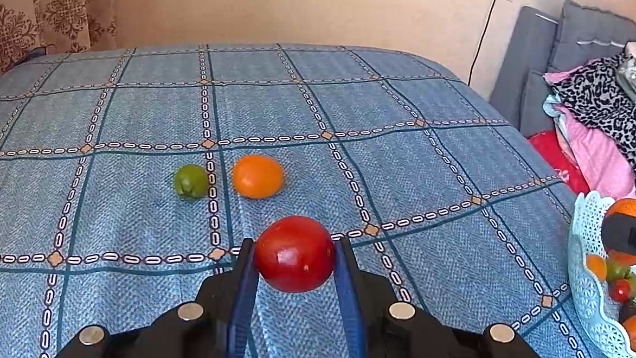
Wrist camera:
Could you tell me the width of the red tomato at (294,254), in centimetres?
2.8 cm
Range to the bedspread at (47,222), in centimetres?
21.4 cm
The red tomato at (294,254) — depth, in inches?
4.3 in
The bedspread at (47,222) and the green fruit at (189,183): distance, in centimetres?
12.8 cm
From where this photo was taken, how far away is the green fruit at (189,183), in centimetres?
25.3 cm
